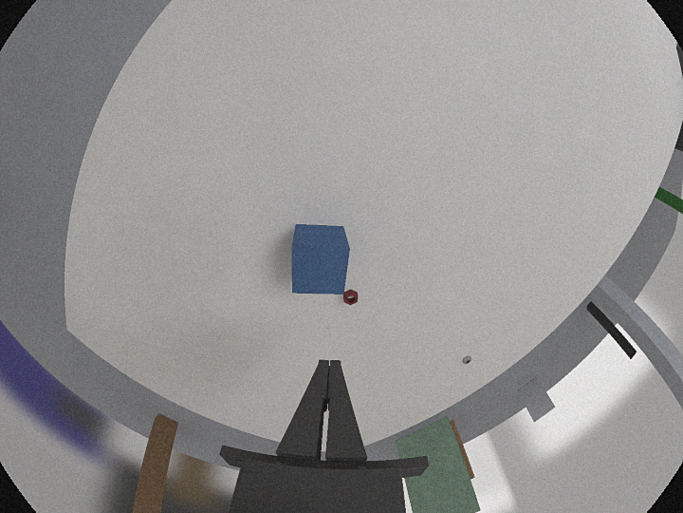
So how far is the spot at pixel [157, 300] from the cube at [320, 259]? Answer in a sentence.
Between the spot at pixel [157, 300] and the cube at [320, 259], the distance is 0.199 m.
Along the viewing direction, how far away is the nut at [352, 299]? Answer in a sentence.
The distance from the camera to the nut at [352, 299] is 0.235 m.
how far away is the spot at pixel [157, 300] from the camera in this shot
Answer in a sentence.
The spot at pixel [157, 300] has a depth from the camera of 0.217 m.
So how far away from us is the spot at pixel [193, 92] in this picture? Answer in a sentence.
The estimated depth of the spot at pixel [193, 92] from the camera is 0.131 m.
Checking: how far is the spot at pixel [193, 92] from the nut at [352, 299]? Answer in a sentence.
The spot at pixel [193, 92] and the nut at [352, 299] sit about 0.226 m from each other.
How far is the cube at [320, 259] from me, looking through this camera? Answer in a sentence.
From where the picture was taken, the cube at [320, 259] is about 0.168 m away.
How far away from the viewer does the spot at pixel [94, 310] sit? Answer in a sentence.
The spot at pixel [94, 310] appears at a camera distance of 0.215 m.
